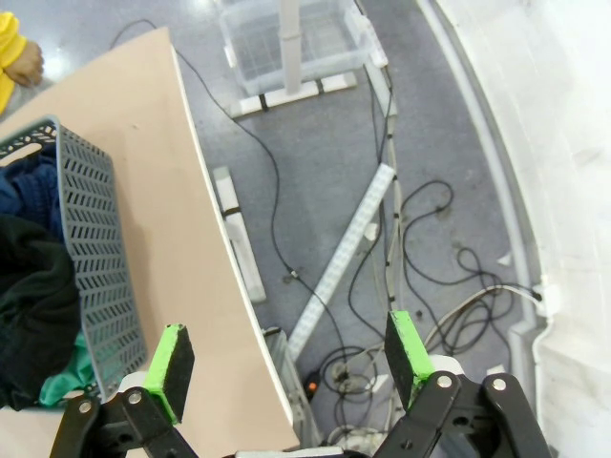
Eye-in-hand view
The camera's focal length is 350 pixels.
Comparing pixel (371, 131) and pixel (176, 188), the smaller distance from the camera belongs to pixel (176, 188).
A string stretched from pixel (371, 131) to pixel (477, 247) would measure 0.62 metres.
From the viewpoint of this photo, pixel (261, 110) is 1.28 metres away.
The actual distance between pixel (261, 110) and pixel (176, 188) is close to 0.99 metres.
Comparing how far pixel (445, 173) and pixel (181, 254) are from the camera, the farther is pixel (445, 173).
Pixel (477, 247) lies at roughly 1.26 metres from the camera.
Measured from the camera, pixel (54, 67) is 1.29 metres away.
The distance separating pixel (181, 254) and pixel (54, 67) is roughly 1.70 metres.
